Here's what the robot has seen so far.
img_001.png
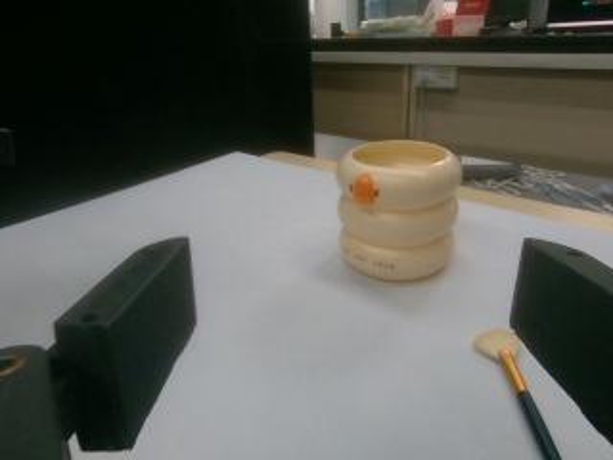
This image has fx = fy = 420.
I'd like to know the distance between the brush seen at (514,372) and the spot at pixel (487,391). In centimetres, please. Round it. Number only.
2
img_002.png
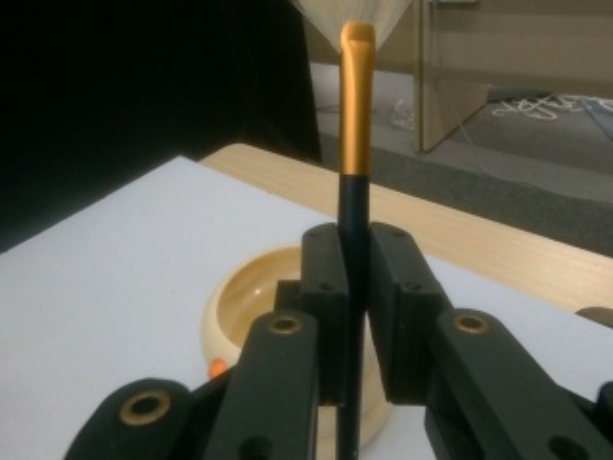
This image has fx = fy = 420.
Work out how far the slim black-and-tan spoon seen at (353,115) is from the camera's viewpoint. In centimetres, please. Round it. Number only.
8
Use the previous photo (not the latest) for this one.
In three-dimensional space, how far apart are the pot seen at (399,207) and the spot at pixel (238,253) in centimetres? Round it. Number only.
17
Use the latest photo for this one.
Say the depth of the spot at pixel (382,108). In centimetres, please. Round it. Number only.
220
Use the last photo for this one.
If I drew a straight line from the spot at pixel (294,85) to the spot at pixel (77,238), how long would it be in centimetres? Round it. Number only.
109
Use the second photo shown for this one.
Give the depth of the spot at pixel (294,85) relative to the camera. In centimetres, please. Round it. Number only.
143
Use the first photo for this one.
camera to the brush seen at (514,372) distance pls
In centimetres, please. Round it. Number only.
25
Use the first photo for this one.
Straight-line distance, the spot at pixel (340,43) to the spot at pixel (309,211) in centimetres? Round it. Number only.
115
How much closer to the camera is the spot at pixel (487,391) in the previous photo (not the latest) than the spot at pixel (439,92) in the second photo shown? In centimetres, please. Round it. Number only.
144
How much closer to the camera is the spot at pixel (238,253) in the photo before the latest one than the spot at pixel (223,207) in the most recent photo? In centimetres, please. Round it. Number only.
7
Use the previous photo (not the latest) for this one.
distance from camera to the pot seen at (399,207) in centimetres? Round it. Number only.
32
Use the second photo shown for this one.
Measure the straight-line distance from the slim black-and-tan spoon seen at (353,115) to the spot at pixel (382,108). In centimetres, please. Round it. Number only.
225
